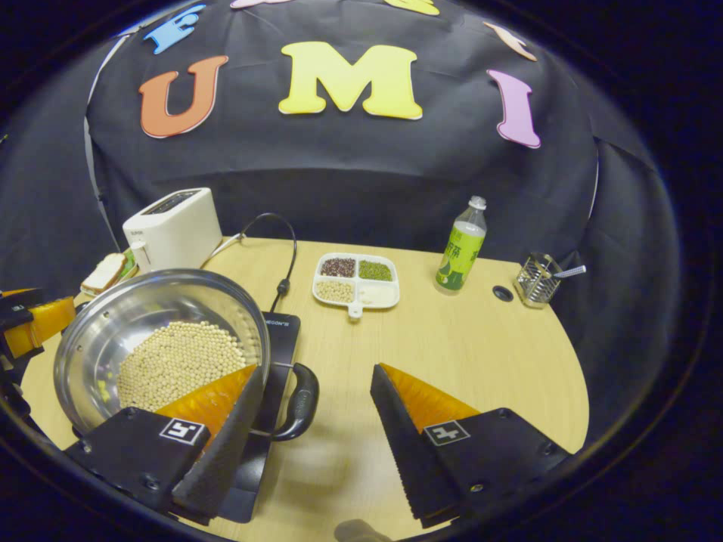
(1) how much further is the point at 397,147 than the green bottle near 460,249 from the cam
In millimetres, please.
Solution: 120
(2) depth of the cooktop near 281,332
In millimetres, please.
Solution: 291
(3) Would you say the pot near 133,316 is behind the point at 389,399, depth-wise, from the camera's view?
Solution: Yes
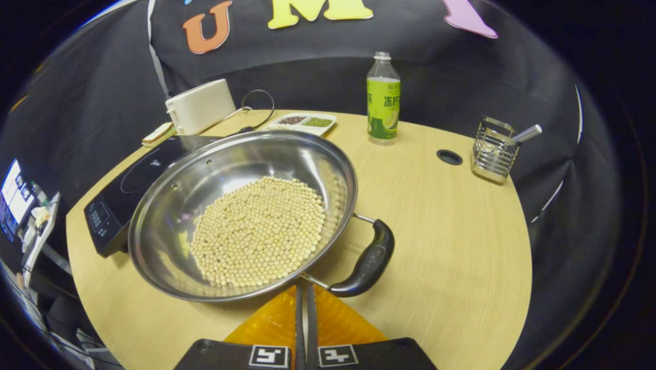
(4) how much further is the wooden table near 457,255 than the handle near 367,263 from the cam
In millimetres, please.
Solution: 60
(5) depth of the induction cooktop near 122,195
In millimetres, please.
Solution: 266
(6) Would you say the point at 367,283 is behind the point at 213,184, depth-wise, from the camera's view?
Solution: No
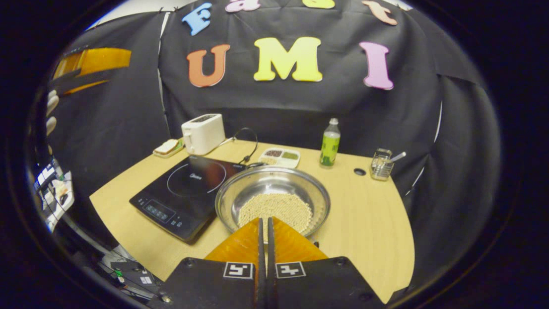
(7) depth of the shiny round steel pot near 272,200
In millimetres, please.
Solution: 444
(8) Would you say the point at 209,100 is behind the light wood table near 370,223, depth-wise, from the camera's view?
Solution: Yes
